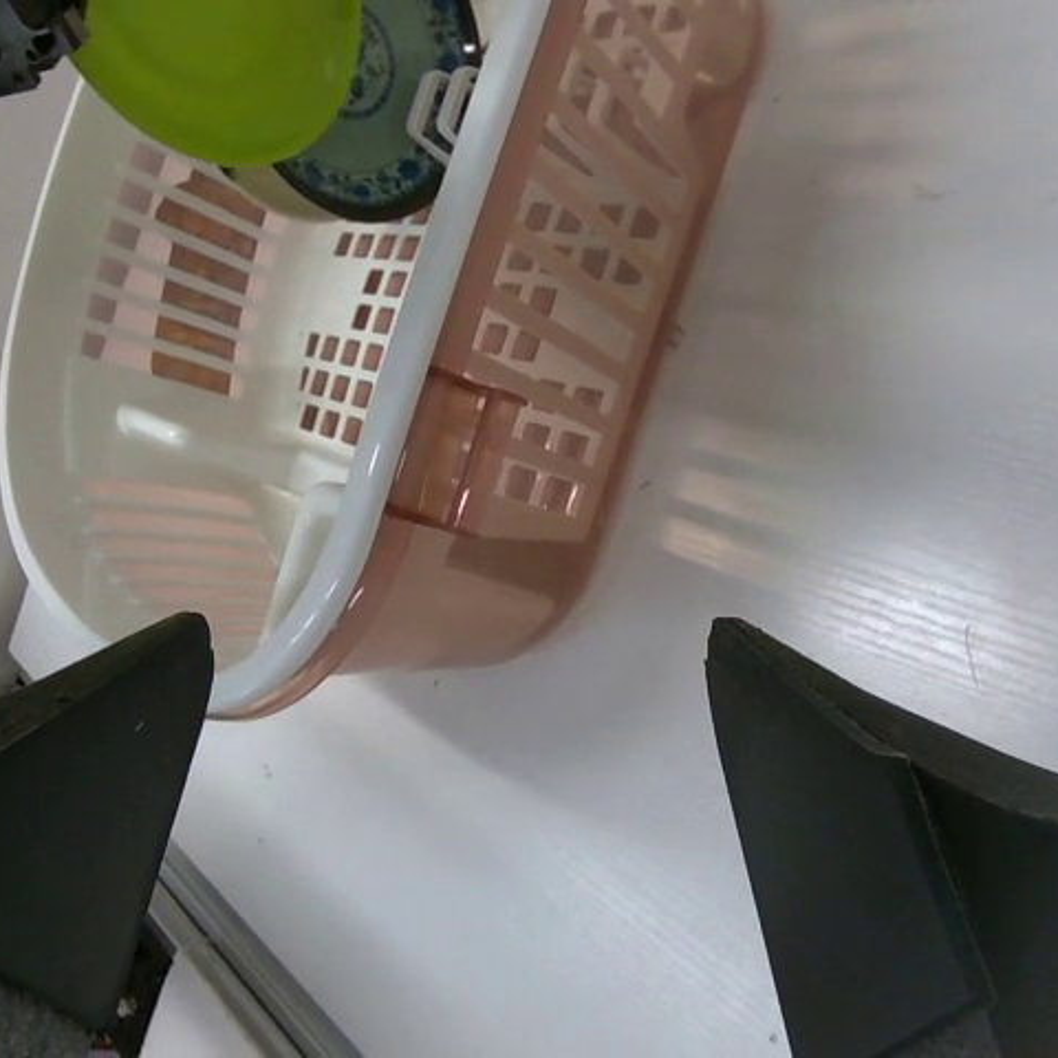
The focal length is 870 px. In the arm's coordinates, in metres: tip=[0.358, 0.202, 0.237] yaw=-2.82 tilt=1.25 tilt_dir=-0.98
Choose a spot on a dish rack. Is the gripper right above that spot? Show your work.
Dish rack: at (333, 439)
Where the gripper would land: (861, 708)
Error right in the picture ≈ -0.275 m
Error up in the picture ≈ 0.168 m
Picture right, in the arm's axes = (cos(yaw), sin(yaw)) = (cos(-2.82), sin(-2.82)) = (-0.949, -0.316)
Picture up, in the arm's axes = (-sin(yaw), cos(yaw)) = (0.316, -0.949)
Move = error right * picture right + error up * picture up = -0.275 * (-0.949, -0.316) + 0.168 * (0.316, -0.949) = (0.314, -0.073) m
Target = tip + move = (0.358, 0.202) + (0.314, -0.073) = (0.672, 0.129) m
Distance to move = sqrt(0.314^2 + (-0.073)^2) = 0.322 m
Lined up (within 0.02 m)? 0.322 >= 0.02, so no
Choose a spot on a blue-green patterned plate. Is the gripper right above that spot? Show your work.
Blue-green patterned plate: at (369, 175)
Where the gripper would land: (861, 708)
Error right in the picture ≈ -0.188 m
Error up in the picture ≈ 0.272 m
Picture right, in the arm's axes = (cos(yaw), sin(yaw)) = (cos(-2.82), sin(-2.82)) = (-0.949, -0.316)
Picture up, in the arm's axes = (-sin(yaw), cos(yaw)) = (0.316, -0.949)
Move = error right * picture right + error up * picture up = -0.188 * (-0.949, -0.316) + 0.272 * (0.316, -0.949) = (0.264, -0.199) m
Target = tip + move = (0.358, 0.202) + (0.264, -0.199) = (0.622, 0.003) m
Distance to move = sqrt(0.264^2 + (-0.199)^2) = 0.331 m
Lined up (within 0.02 m)? 0.331 >= 0.02, so no
